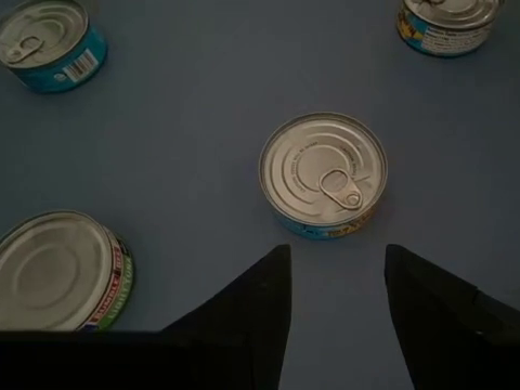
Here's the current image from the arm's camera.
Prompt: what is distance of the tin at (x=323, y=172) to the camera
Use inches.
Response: About 9.3 in

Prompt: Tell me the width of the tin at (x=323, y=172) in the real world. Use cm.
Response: About 8.3 cm

